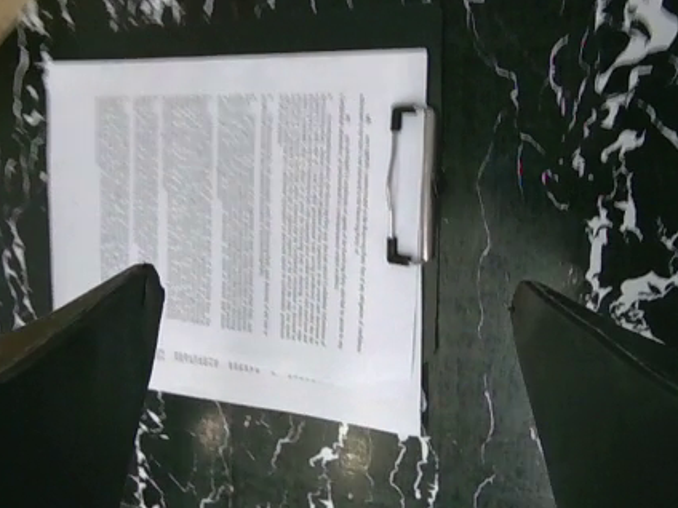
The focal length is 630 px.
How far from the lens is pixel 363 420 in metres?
0.409

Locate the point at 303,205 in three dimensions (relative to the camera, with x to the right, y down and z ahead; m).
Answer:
(-0.023, -0.032, 0.403)

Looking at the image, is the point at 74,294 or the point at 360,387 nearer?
the point at 360,387

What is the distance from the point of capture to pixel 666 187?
1.053 feet

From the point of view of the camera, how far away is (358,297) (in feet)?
1.302

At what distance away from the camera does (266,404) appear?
1.433ft

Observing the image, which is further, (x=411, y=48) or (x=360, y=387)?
(x=360, y=387)

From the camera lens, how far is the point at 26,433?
0.090 meters

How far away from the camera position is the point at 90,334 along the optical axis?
111 mm

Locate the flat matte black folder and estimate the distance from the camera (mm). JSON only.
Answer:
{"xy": [283, 31], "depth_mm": 394}

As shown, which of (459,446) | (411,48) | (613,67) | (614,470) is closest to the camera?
(614,470)

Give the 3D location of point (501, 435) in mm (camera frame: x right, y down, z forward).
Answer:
(95, 106, 375)

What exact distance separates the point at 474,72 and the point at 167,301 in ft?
0.877

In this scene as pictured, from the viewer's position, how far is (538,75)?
1.108ft

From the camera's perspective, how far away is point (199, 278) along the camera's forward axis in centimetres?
44.4

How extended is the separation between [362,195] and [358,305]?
69 millimetres

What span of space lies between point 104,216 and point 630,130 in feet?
1.196

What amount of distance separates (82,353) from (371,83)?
11.77 inches
